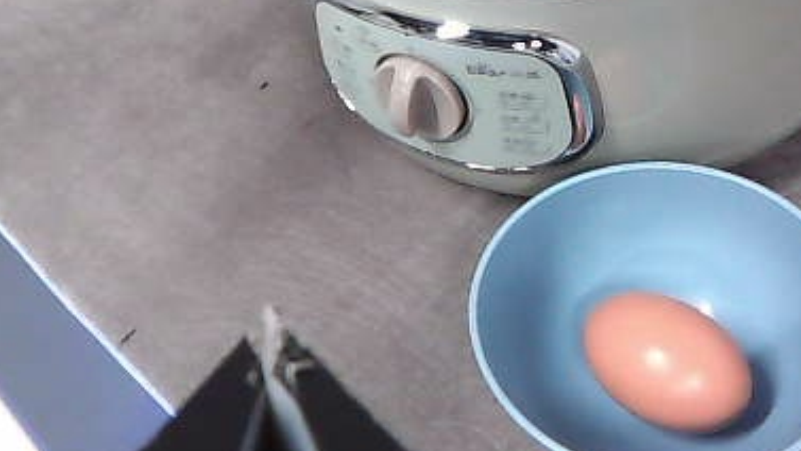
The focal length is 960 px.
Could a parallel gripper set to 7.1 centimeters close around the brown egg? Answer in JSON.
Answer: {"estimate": true}
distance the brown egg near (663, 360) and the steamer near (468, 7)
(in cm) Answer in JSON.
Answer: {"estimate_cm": 13.8}
